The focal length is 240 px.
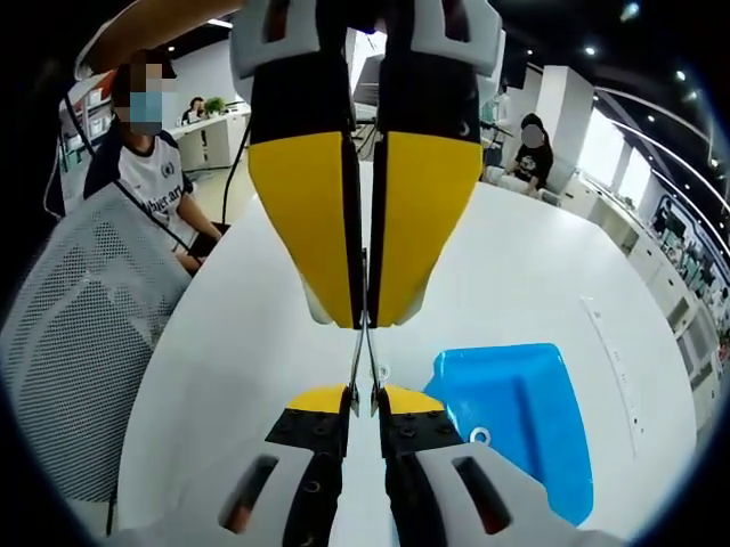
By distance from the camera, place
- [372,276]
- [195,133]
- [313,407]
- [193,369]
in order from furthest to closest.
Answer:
[195,133]
[193,369]
[313,407]
[372,276]

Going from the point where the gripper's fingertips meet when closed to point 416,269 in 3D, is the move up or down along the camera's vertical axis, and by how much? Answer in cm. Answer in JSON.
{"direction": "up", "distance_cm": 6.4}

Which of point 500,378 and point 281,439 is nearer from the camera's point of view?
point 281,439

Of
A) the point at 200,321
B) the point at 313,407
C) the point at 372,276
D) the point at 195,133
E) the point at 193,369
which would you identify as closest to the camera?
the point at 372,276

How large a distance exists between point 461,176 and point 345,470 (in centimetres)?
17.9

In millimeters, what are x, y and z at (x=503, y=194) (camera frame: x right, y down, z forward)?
(383, -237, 575)

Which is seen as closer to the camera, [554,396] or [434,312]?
[554,396]

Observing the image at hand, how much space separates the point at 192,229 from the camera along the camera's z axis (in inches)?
25.37

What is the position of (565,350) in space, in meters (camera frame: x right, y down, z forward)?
(0.243, 0.089, 0.214)

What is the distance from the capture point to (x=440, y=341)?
0.22 meters

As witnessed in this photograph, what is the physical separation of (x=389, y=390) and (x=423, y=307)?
16.0 cm

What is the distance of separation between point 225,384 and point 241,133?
3707mm

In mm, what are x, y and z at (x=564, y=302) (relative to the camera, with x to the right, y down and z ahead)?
(297, 37, 276)

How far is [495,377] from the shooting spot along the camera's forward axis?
0.586ft

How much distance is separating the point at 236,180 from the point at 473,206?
268.4 cm

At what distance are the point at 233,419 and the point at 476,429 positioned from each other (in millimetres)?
190

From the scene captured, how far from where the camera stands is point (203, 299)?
219 millimetres

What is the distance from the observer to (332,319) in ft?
0.20

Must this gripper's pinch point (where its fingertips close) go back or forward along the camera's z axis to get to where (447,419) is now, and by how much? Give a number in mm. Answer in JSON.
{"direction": "back", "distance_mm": 53}

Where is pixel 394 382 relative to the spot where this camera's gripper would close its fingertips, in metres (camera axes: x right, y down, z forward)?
(0.017, 0.024, 0.059)

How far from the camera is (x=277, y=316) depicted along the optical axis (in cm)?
21.9

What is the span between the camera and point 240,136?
2643 millimetres

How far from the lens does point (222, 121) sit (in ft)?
7.20

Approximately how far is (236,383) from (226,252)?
18.3cm

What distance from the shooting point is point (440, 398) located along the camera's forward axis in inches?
5.31

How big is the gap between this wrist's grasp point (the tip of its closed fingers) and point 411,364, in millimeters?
81

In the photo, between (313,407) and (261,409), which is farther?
(261,409)
